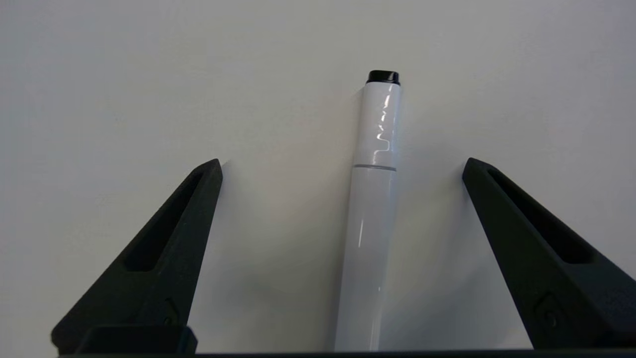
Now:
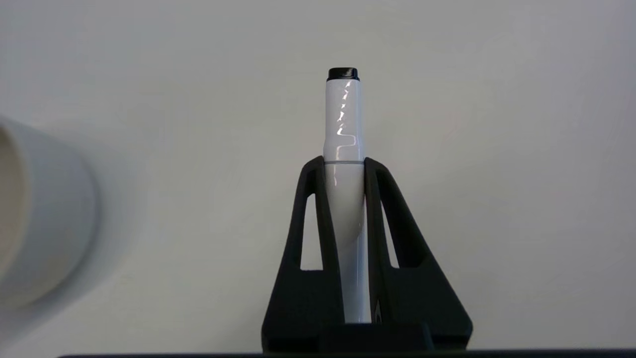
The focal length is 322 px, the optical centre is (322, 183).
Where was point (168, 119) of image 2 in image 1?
[22, 88]
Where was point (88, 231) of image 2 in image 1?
out of view
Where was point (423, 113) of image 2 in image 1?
[404, 62]
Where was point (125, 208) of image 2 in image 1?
out of view
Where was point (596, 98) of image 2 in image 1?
out of view
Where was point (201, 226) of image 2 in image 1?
[85, 248]
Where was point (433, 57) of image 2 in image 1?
out of view
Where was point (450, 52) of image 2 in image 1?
out of view
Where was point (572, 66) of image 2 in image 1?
out of view
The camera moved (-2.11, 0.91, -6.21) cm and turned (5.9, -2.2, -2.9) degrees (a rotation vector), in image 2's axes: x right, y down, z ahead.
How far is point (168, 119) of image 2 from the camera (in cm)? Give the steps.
In image 1: (22, 88)
Lens distortion: small
Corrected for the turn = (22, 88) rotated by (-5.9, 2.2, 2.9) degrees = (56, 112)
Disparity in x = 56 - 168 = -112 px
Pixels from centre = 56 - 322 = -266 px
Depth = (focal length * move right - pixels from centre * move ahead) / disparity = (322 * (-2.11) - (-266) * (-6.21)) / (-112) = (-679.42 - 1651.86) / (-112) = -2331.28 / (-112) = 20.8 cm
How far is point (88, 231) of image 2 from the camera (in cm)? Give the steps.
In image 1: out of view, so can't triangulate
Depth by eye ~ 18.9 cm
